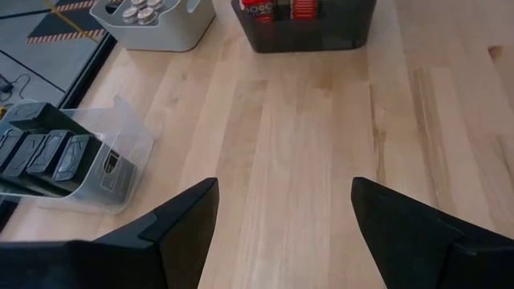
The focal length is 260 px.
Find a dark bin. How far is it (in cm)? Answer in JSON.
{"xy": [334, 32], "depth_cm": 35.8}
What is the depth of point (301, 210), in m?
0.277
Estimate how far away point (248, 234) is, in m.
0.278
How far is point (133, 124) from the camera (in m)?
0.336
